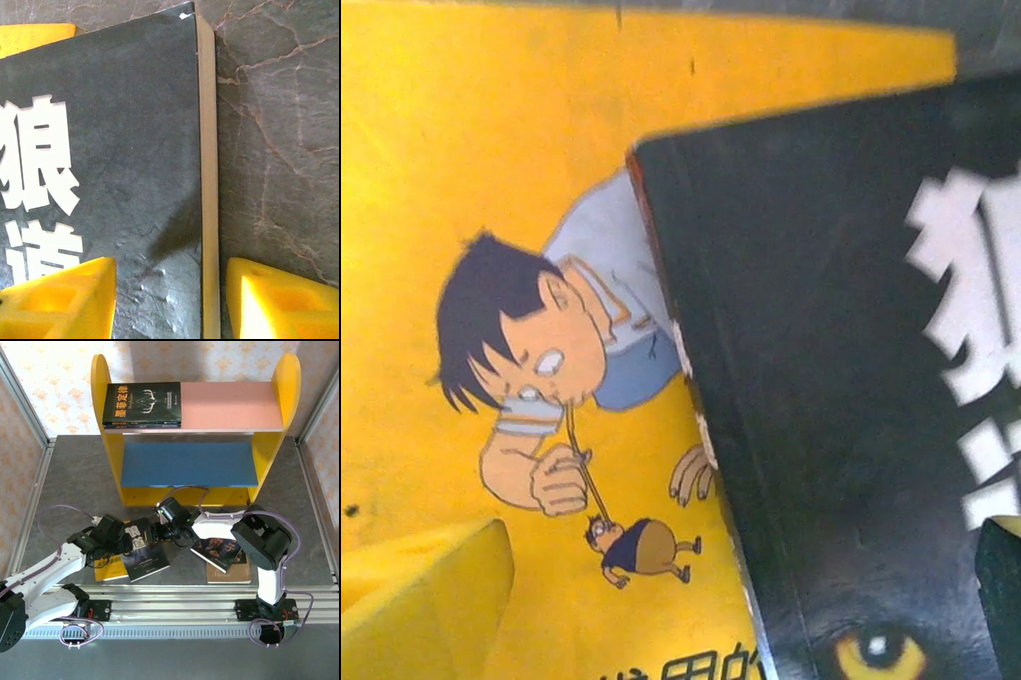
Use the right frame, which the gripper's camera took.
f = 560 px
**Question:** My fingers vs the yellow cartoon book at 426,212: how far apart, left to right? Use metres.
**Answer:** Left: 0.064 metres.

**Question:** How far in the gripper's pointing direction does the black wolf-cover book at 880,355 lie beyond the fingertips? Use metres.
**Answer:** ~0.027 metres.

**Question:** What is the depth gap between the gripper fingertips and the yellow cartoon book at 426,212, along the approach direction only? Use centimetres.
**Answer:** ~4.4 centimetres.

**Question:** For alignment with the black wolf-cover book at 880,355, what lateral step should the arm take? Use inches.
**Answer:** Right: 1.1 inches.

